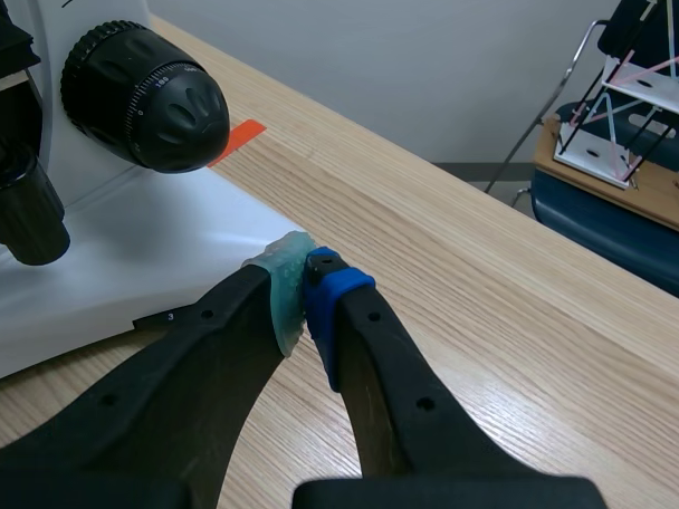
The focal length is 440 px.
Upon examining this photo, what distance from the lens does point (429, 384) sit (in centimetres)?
7.0

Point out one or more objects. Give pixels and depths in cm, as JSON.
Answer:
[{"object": "blue chair seat", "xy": [618, 224], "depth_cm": 85.1}]

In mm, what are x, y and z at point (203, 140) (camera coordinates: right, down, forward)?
(-57, -48, 183)

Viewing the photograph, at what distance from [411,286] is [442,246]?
1.93 inches

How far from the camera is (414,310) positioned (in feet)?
0.98

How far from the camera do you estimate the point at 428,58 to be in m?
1.18

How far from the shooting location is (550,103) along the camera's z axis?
982mm

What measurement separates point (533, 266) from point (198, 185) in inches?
9.91

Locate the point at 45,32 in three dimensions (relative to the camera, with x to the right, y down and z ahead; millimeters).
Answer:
(-111, -84, 165)

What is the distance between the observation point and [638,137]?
0.94 meters

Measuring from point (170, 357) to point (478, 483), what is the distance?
0.05 meters

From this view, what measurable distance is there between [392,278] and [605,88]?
2.436 feet

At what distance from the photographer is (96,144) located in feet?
0.71

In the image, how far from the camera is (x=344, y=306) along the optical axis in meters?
0.10

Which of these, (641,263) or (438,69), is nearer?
(641,263)

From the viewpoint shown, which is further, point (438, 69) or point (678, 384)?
point (438, 69)

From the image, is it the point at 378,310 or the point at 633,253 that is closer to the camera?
the point at 378,310

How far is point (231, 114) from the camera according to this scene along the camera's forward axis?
1.308 feet
